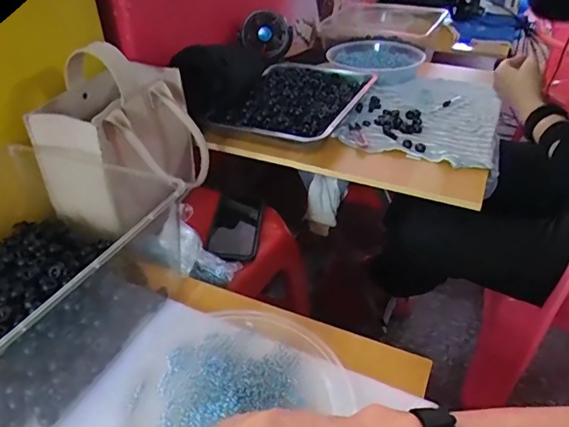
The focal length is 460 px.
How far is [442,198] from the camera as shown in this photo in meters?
0.688

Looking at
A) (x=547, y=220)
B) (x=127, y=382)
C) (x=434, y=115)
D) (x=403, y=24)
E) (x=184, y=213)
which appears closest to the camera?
(x=127, y=382)

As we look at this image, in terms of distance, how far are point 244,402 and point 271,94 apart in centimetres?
56.6

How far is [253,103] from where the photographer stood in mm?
841

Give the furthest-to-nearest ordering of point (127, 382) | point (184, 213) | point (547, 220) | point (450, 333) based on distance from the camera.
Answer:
point (450, 333), point (547, 220), point (184, 213), point (127, 382)

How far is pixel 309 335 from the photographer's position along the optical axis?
1.713 feet

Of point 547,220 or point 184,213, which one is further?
point 547,220

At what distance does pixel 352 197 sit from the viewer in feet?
4.021

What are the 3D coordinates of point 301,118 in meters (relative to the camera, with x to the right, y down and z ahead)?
(0.030, -0.170, 0.815)

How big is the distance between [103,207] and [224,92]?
1.012ft

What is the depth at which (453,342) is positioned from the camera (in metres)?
1.062

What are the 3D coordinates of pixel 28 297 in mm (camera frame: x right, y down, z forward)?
(-299, 98, 534)

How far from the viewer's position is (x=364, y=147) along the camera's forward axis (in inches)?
31.00

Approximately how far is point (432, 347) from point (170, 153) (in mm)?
733

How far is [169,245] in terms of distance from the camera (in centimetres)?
63.0

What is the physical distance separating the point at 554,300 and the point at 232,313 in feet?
1.704

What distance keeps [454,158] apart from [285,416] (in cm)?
52.8

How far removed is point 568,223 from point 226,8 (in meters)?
0.852

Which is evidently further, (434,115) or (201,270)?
(434,115)

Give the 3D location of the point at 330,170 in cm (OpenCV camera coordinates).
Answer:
(7.7, -7.2, 76.2)

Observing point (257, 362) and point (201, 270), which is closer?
point (257, 362)

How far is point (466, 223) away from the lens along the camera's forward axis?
2.473ft

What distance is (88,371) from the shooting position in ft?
1.613
